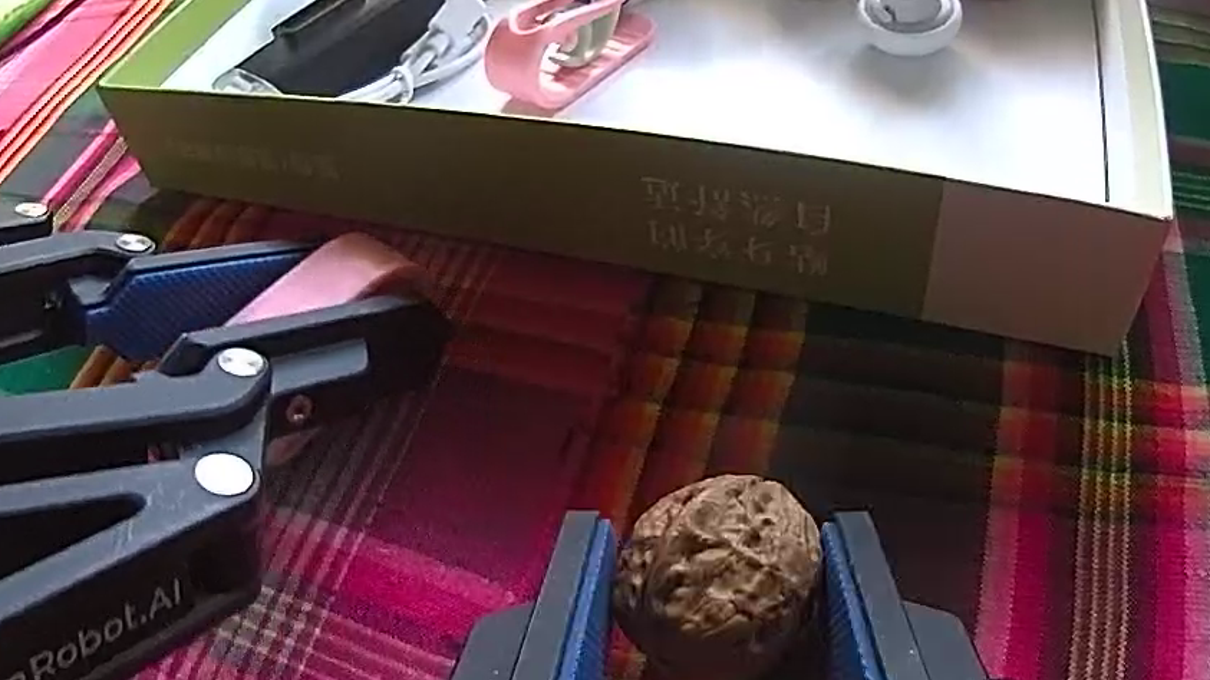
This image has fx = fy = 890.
the on-screen vertical direction for getting the walnut to the box at column 787, row 217 is up
For the box at column 787, row 217 to be centred across the width of the image, it must move to the left.
